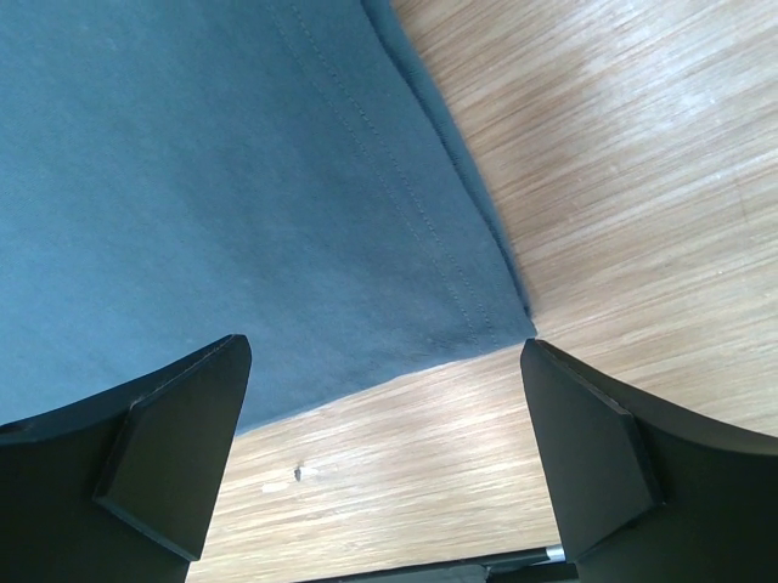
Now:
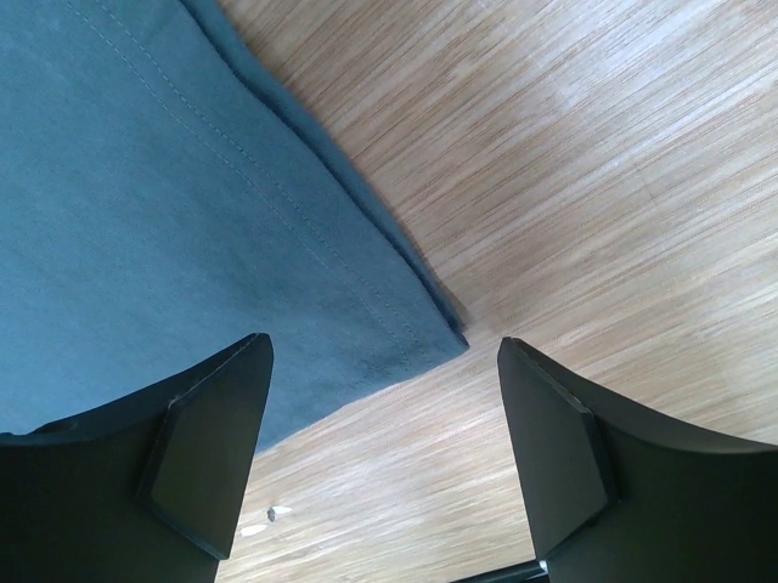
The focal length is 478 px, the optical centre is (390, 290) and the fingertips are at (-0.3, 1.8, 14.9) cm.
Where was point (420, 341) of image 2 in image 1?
[491, 322]
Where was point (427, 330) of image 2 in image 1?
[500, 313]
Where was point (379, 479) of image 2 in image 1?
[412, 452]
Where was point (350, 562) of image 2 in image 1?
[362, 530]
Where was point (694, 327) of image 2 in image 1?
[752, 342]
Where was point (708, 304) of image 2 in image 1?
[772, 322]
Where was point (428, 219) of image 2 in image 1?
[525, 206]
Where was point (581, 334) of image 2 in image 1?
[643, 335]
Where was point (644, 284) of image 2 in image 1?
[716, 296]
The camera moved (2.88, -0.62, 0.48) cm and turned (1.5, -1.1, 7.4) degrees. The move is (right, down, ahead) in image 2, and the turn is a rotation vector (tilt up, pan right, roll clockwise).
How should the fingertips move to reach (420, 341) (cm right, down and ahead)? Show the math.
Match in image 1: (491, 322)
Lens distortion: small
Corrected for the turn = (491, 322) rotated by (-1.5, 1.1, -7.4) degrees = (505, 321)
Parallax in x = 505 - 420 = 85 px
Pixels from centre = 505 - 390 = 115 px
Depth = (focal length * move right - pixels from centre * move ahead) / parallax = (478 * 2.88 - 115 * 0.48) / 85 = (1376.64 - 55.2) / 85 = 1321.44 / 85 = 15.5 cm
Right of the camera = (x - centre x) * depth / focal length = (420 - 390) * 15.5 / 478 = 1.0 cm
Down from the camera = (y - centre y) * depth / focal length = (341 - 290) * 15.5 / 478 = 1.7 cm
Offset = (right, down, depth) - fingertips = (1.0, 1.7, 15.5) - (-0.3, 1.8, 14.9) = (1.3, -0.1, 0.6) cm
Between the fingers? yes
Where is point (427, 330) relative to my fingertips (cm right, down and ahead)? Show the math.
Match in image 1: (500, 313)
Lens distortion: small
Corrected for the turn = (500, 313) rotated by (-1.5, 1.1, -7.4) degrees = (513, 311)
Parallax in x = 513 - 427 = 86 px
Pixels from centre = 513 - 390 = 123 px
Depth = (focal length * move right - pixels from centre * move ahead) / parallax = (478 * 2.88 - 123 * 0.48) / 86 = (1376.64 - 59.04) / 86 = 1317.6 / 86 = 15.3 cm
Right of the camera = (x - centre x) * depth / focal length = (427 - 390) * 15.3 / 478 = 1.2 cm
Down from the camera = (y - centre y) * depth / focal length = (330 - 290) * 15.3 / 478 = 1.3 cm
Offset = (right, down, depth) - fingertips = (1.2, 1.3, 15.3) - (-0.3, 1.8, 14.9) = (1.5, -0.5, 0.4) cm
Between the fingers? maybe
